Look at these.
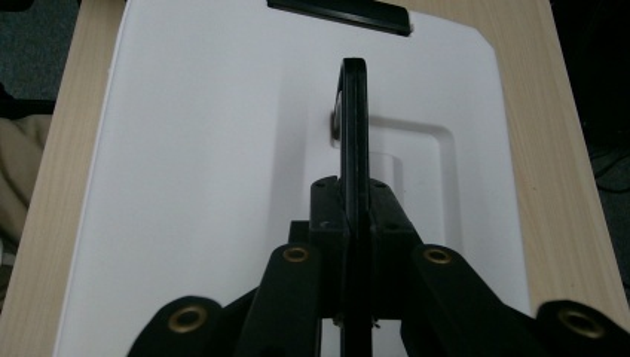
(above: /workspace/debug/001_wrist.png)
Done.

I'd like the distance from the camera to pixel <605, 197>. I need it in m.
That's 1.219 m.
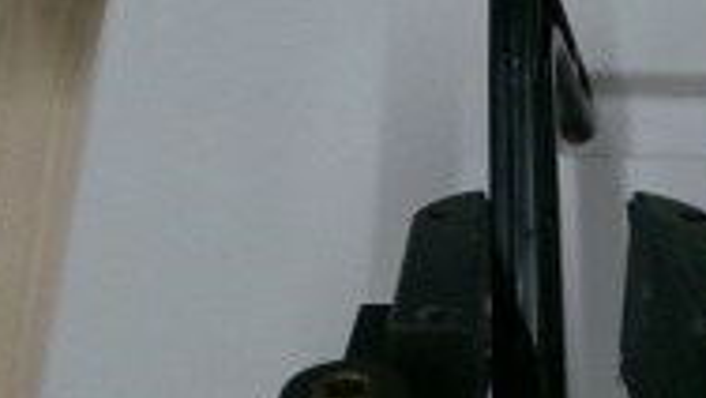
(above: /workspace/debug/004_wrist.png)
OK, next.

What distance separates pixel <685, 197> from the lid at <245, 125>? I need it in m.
Roughly 0.079 m.
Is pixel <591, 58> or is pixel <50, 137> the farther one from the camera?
Pixel <50, 137> is further away.
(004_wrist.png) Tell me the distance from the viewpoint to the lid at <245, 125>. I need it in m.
0.151 m.
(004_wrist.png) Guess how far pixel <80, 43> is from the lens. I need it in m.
The depth is 0.327 m.
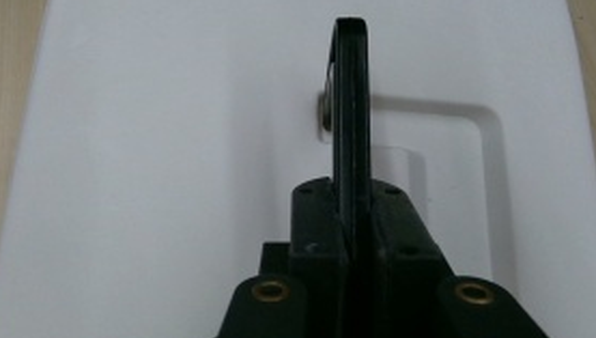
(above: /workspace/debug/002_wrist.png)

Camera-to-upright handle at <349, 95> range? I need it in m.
Roughly 0.090 m.
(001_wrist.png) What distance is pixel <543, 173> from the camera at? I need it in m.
That's 0.385 m.
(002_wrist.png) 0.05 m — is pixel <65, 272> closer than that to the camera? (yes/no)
No.
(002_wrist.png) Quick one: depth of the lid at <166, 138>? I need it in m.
0.118 m, roughly.
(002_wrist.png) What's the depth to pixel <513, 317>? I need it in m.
0.063 m or so.
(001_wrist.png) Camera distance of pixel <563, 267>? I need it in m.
Roughly 0.355 m.
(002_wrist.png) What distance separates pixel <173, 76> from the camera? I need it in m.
Around 0.126 m.
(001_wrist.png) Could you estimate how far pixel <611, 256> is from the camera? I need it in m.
0.369 m or so.
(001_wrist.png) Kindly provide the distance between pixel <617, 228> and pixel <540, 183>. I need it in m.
About 1.189 m apart.
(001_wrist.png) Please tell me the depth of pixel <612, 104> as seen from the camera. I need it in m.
Pixel <612, 104> sits about 1.092 m away.
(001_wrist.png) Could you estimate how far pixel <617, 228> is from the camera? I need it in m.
Approximately 1.189 m.
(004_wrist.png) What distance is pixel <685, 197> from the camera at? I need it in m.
0.136 m, roughly.
